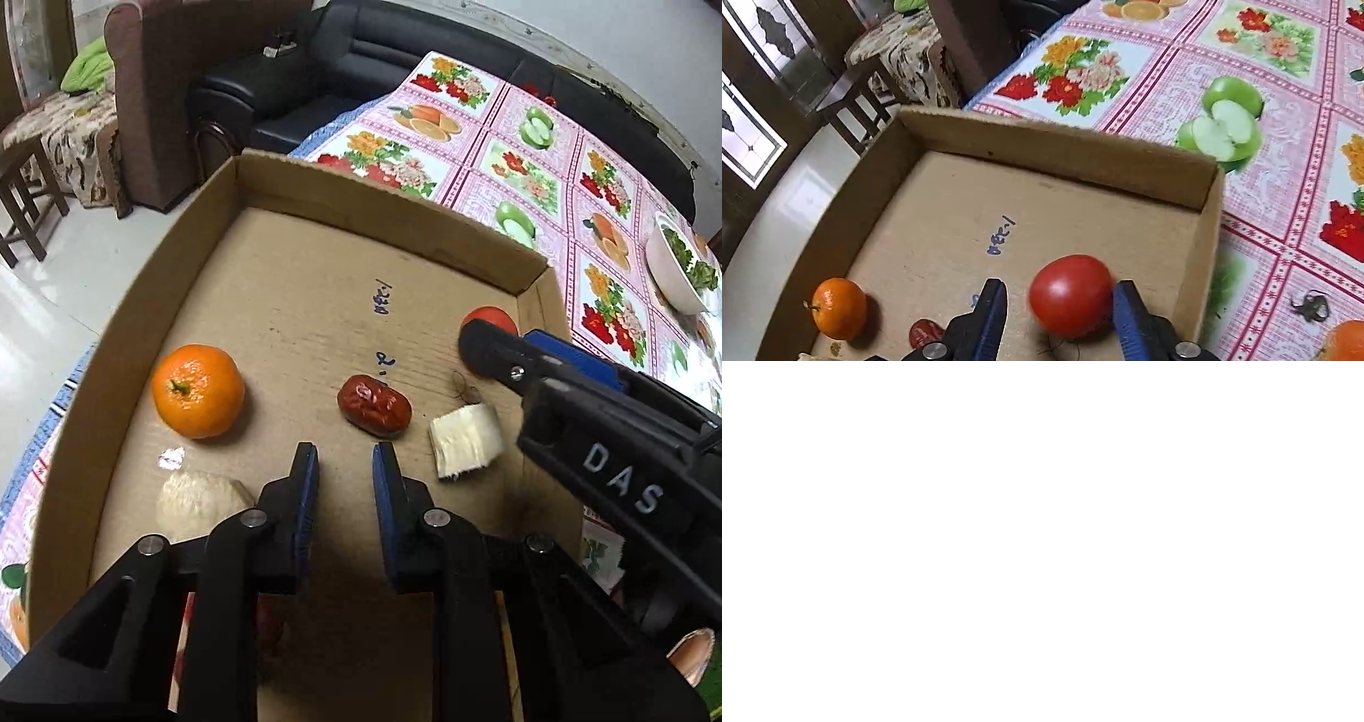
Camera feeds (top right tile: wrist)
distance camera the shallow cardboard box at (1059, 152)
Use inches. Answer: approximately 6.5 in
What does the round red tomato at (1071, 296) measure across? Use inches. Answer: approximately 1.4 in
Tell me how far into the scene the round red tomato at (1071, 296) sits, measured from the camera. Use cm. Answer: approximately 11.7 cm
